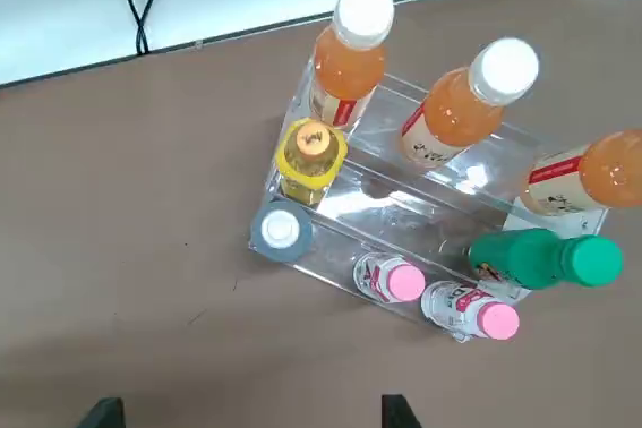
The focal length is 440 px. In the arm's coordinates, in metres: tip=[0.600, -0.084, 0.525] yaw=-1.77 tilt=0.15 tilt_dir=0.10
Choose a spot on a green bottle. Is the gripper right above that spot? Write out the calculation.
Green bottle: pixel (532, 259)
Where the gripper would land: (292, 291)
Error right in the picture ~ 0.246 m
Error up in the picture ~ 0.046 m
Picture right, in the arm's axes = (cos(yaw), sin(yaw)) = (cos(-1.77), sin(-1.77)) = (-0.198, -0.980)
Picture up, in the arm's axes = (-sin(yaw), cos(yaw)) = (0.980, -0.198)
Move = error right * picture right + error up * picture up = 0.246 * (-0.198, -0.980) + 0.046 * (0.980, -0.198) = (-0.004, -0.250) m
Target = tip + move = (0.600, -0.084) + (-0.004, -0.250) = (0.596, -0.334) m
Length of the move = sqrt((-0.004)**2 + (-0.250)**2) = 0.250 m
Lined up (within 0.02 m)? 0.250 >= 0.02, so no
